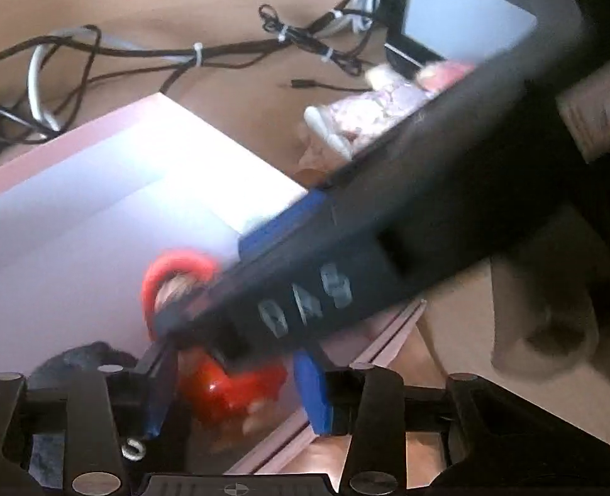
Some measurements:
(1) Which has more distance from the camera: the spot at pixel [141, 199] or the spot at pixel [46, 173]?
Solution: The spot at pixel [141, 199]
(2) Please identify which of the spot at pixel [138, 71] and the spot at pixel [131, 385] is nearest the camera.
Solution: The spot at pixel [131, 385]
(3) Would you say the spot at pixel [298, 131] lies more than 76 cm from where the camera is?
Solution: No
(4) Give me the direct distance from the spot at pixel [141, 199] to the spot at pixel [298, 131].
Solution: Approximately 13.7 cm
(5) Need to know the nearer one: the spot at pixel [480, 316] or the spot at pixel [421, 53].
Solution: The spot at pixel [480, 316]
